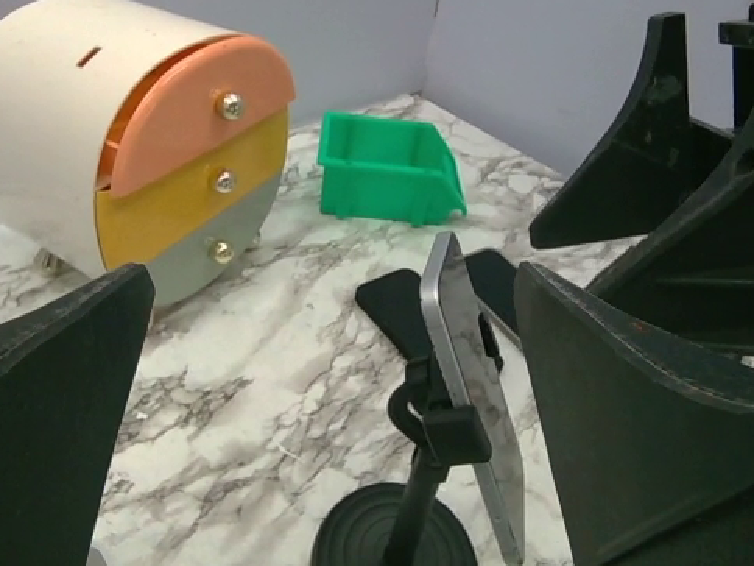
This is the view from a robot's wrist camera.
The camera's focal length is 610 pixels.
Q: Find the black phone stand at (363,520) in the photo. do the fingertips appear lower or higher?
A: higher
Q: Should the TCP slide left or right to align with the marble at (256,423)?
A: left
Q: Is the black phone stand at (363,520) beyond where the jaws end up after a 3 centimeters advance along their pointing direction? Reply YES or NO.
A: NO
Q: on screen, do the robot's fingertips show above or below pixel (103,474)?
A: above
